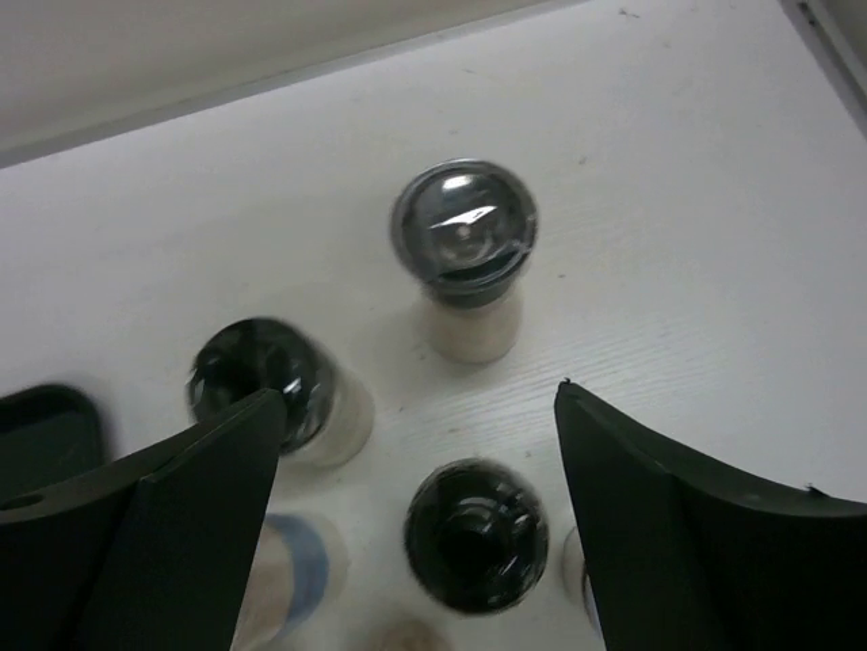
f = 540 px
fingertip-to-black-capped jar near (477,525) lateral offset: 2.1 cm right
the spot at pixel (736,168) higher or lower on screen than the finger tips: higher
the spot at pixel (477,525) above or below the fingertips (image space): below
